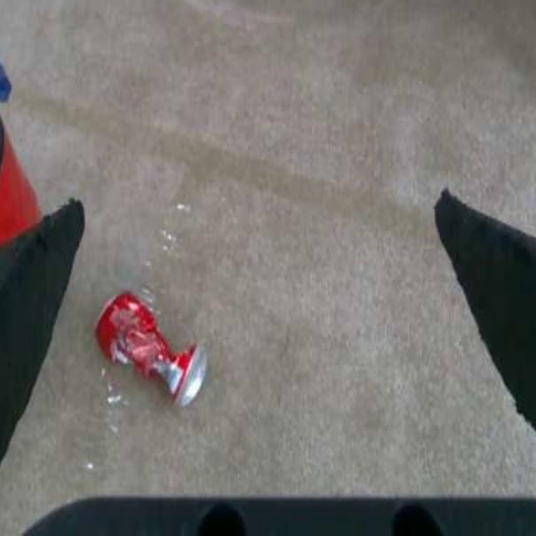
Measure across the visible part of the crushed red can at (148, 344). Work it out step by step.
Actual size: about 11.7 cm
Opposite edges: (102, 314), (203, 380)
Size in pixels = sqrt((203 - 102)^2 + (380 - 314)^2) = 121 px
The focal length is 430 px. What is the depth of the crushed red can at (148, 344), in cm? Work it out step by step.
Depth = focal length * actual size / size in pixels = 430 * 11.7 / 121 = 41.6 cm
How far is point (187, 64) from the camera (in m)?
0.778
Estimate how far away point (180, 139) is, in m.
0.671
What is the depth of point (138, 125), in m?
0.690
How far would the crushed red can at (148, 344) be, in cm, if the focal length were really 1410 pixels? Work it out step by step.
Depth = focal length * actual size / size in pixels = 1410 * 11.7 / 121 = 136.3 cm
